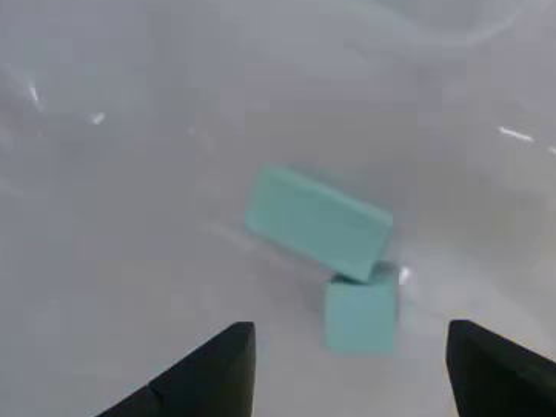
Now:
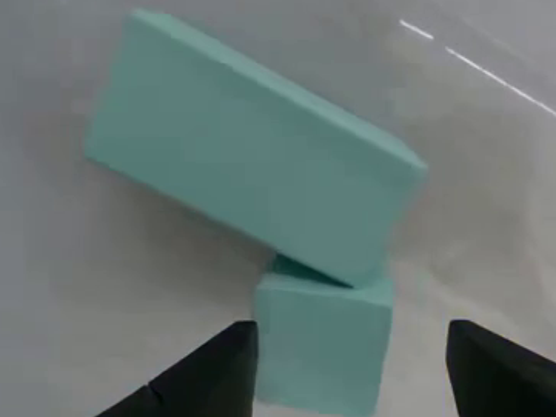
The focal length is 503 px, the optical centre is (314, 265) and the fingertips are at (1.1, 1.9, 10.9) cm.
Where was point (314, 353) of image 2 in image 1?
[351, 320]
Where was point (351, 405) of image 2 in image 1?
[374, 350]
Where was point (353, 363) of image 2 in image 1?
[372, 326]
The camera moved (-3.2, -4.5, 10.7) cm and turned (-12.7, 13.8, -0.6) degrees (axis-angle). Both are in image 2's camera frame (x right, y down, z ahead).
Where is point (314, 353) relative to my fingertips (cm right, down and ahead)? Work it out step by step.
In image 1: (351, 320)
Lens distortion: small
Without the rotation = (351, 320) rotated by (12.7, -13.8, 0.6) degrees = (228, 207)
Parallax in y = 207 - 353 = -146 px
Pixels from centre = 207 - 265 = -58 px
Depth = (focal length · move down - pixels from centre · move ahead) / parallax = (503 · (-4.5) - (-58) · 10.7) / (-146) = (-2263.5 - (-620.6)) / (-146) = -1642.9 / (-146) = 11.3 cm
Right of the camera = (x - centre x) · depth / focal length = (314 - 314) · 11.3 / 503 = 0.0 cm
Down from the camera = (y - centre y) · depth / focal length = (353 - 265) · 11.3 / 503 = 2.0 cm
From the fingertips = (right, down, depth) - fingertips = (0.0, 2.0, 11.3) - (1.1, 1.9, 10.9) = (-1.1, 0.1, 0.4) cm
Would the fingertips close on that exact spot? yes
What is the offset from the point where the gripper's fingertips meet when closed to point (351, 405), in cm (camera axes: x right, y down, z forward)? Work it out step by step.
In image 1: (374, 350)
Lens distortion: small
Without the rotation = (374, 350) rotated by (12.7, -13.8, 0.6) degrees = (251, 237)
Parallax in y = 237 - 405 = -168 px
Pixels from centre = 237 - 265 = -28 px
Depth = (focal length · move down - pixels from centre · move ahead) / parallax = (503 · (-4.5) - (-28) · 10.7) / (-168) = (-2263.5 - (-299.6)) / (-168) = -1963.9 / (-168) = 11.7 cm
Right of the camera = (x - centre x) · depth / focal length = (351 - 314) · 11.7 / 503 = 0.9 cm
Down from the camera = (y - centre y) · depth / focal length = (405 - 265) · 11.7 / 503 = 3.3 cm
From the fingertips = (right, down, depth) - fingertips = (0.9, 3.3, 11.7) - (1.1, 1.9, 10.9) = (-0.2, 1.4, 0.8) cm
Would the fingertips close on that exact spot? maybe
